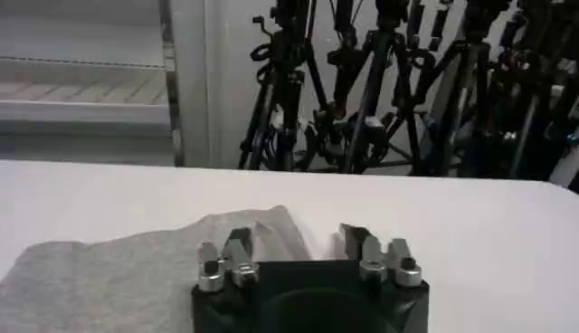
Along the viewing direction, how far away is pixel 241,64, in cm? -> 110.4
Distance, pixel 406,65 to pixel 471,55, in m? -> 0.171
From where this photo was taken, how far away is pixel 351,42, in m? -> 0.781
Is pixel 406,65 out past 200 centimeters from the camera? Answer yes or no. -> No.
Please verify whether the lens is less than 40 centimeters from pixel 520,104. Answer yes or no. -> No.
